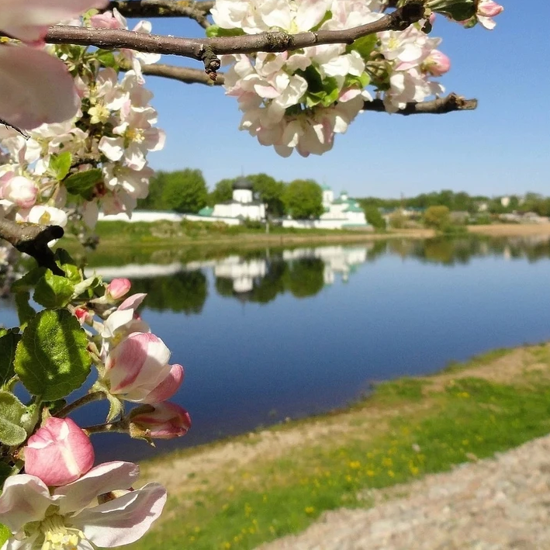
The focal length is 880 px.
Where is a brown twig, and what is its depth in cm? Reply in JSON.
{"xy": [231, 43], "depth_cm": 50.6}
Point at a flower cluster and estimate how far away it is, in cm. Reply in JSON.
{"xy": [300, 5], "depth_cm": 52.2}
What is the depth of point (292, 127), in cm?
52.5
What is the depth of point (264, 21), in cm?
52.3
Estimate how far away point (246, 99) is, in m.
0.524
